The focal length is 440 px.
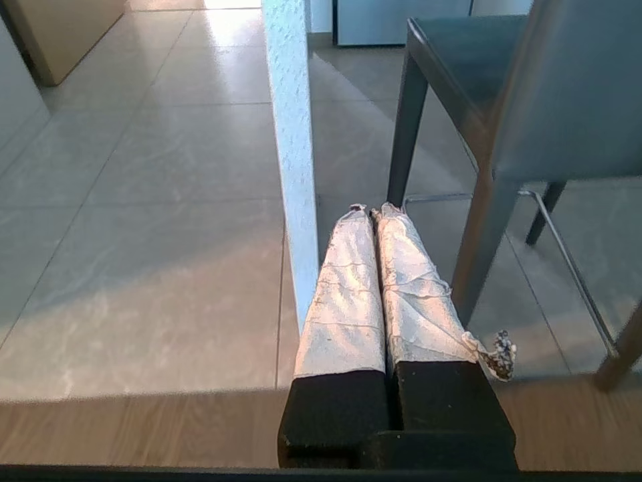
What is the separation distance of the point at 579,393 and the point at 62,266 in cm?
124.2

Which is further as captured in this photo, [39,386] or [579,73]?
[39,386]

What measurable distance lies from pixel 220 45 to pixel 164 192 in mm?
1181

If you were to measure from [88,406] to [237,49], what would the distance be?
1.797m

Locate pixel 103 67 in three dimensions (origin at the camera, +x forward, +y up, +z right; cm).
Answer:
(203.5, 80.5, -100.6)

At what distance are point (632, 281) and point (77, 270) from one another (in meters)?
1.398

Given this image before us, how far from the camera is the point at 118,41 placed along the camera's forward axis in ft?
7.435

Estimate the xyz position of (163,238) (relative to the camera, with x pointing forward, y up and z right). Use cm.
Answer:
(119.3, 0.6, -42.8)

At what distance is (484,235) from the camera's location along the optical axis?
52.7cm

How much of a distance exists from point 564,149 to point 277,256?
0.798 meters

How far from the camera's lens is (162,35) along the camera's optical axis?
2306 mm

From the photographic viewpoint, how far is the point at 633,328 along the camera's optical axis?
2.359 ft

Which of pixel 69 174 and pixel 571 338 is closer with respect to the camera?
pixel 571 338

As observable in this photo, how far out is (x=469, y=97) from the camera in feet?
1.782

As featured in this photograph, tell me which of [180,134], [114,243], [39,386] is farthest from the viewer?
[180,134]

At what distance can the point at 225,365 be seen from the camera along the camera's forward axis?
90.7 cm

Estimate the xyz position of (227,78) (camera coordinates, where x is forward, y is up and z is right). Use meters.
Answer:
(1.910, 0.708, -0.409)

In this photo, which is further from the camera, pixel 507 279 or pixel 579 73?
pixel 507 279

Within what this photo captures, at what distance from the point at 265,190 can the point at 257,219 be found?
0.429 ft

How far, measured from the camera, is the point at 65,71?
1.946 meters

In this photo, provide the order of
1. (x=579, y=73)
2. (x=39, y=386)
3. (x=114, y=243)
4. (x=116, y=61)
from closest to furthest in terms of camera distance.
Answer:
(x=579, y=73)
(x=39, y=386)
(x=114, y=243)
(x=116, y=61)

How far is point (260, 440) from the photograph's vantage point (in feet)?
2.622

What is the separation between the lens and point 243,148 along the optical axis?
151.4cm
